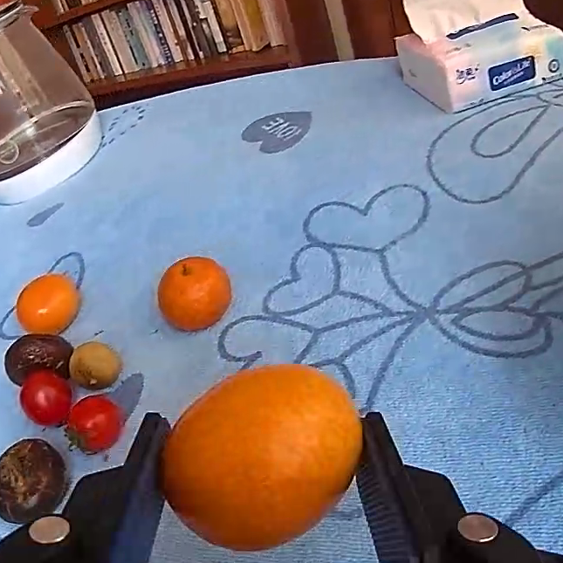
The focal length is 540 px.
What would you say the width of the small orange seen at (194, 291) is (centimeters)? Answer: 3.9 cm.
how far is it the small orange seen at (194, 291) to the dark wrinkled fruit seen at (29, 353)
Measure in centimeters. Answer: 9.4 cm.
